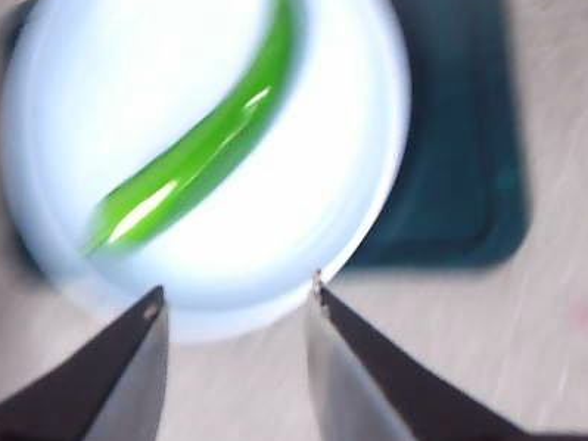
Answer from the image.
Relative to where the hand is now, is the plate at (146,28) left or right?
=> left
Is the robot's tool lined up with the dark tray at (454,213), allowing 49 mm of error? Yes or no?
=> No.
Left or right of the claw is the green pepper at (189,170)?
=> left
